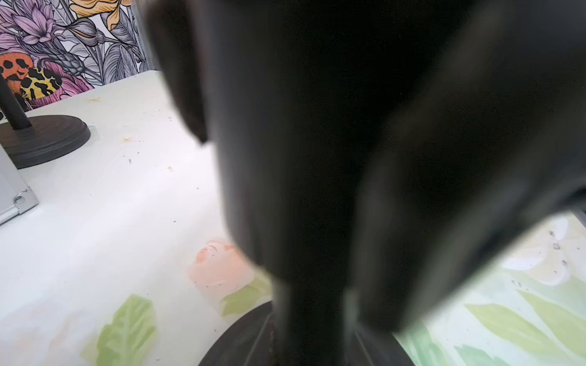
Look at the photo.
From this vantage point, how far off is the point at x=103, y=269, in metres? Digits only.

0.193

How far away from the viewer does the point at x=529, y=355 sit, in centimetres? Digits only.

13.4

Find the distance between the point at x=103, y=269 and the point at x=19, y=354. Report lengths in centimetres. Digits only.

5.3

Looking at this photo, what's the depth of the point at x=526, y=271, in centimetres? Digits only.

17.5

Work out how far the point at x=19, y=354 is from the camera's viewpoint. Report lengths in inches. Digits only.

5.9

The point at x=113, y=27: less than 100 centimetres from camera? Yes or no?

Yes.

